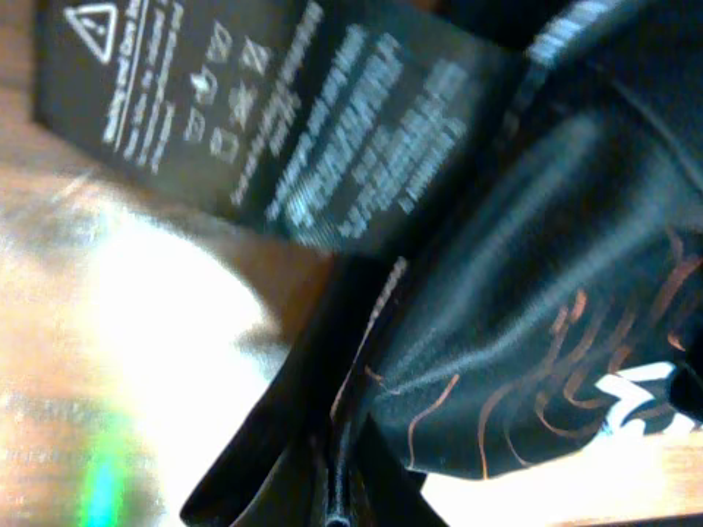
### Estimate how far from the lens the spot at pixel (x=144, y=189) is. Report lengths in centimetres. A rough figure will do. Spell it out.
seven centimetres

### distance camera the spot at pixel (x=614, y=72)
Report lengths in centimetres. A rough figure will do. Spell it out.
seven centimetres

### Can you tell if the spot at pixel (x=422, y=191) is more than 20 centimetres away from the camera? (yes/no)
no

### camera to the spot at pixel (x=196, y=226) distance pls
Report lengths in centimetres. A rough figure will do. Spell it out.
seven centimetres

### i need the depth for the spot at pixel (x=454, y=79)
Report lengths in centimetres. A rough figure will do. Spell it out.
six centimetres

